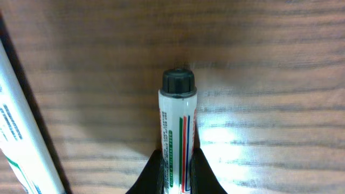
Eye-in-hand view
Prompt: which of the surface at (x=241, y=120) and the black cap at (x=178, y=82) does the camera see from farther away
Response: Of the surface at (x=241, y=120) and the black cap at (x=178, y=82), the more distant from the viewpoint is the surface at (x=241, y=120).

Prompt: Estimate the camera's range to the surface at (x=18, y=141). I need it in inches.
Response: The scene depth at the surface at (x=18, y=141) is 3.0 inches.

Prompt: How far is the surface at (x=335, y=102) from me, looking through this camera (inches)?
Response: Seen from the camera, the surface at (x=335, y=102) lies at a depth of 3.3 inches.

